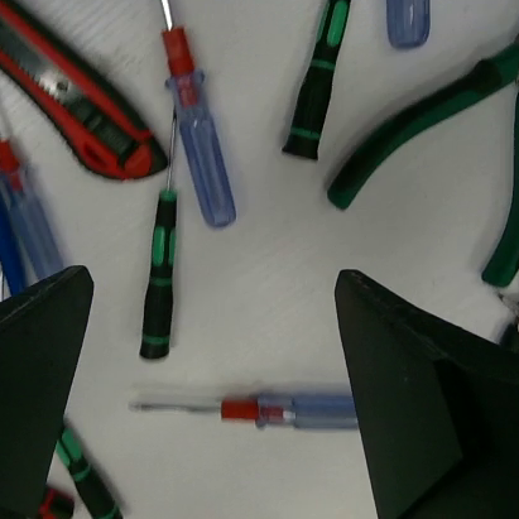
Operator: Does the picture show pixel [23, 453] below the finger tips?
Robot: Yes.
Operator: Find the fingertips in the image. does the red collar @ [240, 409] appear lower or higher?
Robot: In the image, the red collar @ [240, 409] appears lower than the fingertips.
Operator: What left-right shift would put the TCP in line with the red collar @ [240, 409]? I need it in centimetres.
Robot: Something like 1.2 cm right.
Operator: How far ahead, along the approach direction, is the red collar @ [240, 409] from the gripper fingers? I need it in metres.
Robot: 0.020 m more.
